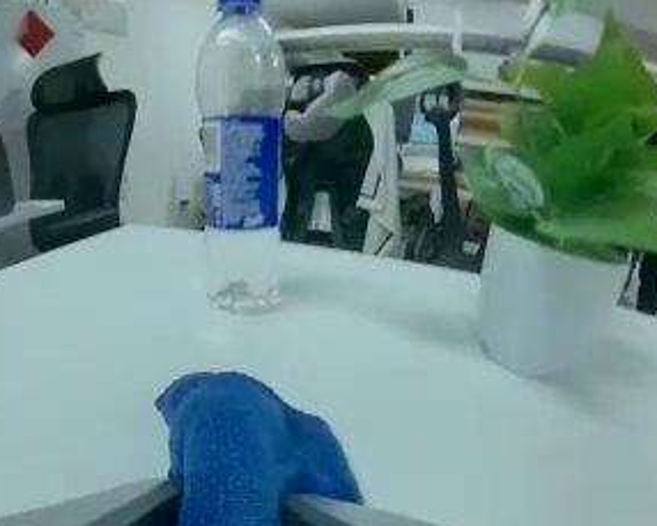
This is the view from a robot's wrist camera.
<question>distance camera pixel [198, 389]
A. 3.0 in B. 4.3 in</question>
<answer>B</answer>
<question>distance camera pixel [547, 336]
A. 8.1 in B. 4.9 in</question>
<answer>A</answer>
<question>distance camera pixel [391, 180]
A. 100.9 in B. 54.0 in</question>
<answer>B</answer>
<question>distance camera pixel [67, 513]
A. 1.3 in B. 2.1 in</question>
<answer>B</answer>
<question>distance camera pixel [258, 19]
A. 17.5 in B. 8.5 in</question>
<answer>B</answer>
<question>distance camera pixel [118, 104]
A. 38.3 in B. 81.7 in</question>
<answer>A</answer>
